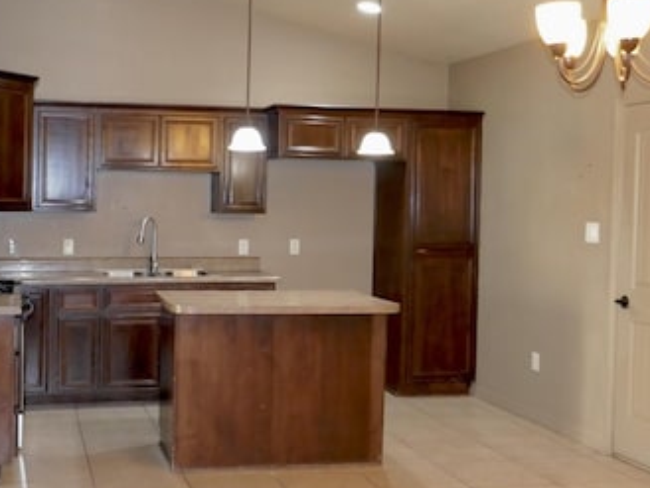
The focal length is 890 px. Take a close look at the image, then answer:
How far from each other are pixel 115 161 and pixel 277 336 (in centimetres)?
231

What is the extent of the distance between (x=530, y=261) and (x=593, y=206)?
792 millimetres

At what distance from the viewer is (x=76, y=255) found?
672cm

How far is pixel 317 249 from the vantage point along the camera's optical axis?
290 inches

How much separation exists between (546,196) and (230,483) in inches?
119

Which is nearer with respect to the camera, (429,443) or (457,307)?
(429,443)

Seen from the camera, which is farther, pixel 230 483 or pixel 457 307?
pixel 457 307

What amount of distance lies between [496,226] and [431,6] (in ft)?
5.78

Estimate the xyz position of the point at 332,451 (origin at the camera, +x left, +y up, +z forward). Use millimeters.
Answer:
(-38, -1168, 5060)

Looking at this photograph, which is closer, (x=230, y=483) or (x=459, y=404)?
(x=230, y=483)

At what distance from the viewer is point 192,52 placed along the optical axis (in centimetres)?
694

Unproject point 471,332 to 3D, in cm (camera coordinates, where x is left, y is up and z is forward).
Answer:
(-113, -70, 717)

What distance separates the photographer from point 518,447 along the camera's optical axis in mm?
5697

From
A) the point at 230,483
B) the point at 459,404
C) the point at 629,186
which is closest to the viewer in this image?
the point at 230,483

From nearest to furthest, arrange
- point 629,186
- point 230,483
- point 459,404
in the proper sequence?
point 230,483 → point 629,186 → point 459,404

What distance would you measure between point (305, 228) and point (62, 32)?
2.46 metres

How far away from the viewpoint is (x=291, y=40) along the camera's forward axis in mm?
7185

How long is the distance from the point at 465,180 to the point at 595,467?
2.53m

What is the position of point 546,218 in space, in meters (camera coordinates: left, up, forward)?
(-1.49, 0.18, 6.29)

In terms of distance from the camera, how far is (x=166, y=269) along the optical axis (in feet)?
22.7

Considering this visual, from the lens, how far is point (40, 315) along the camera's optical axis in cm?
612

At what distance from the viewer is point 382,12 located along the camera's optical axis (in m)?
6.43

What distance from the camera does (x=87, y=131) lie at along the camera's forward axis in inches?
254
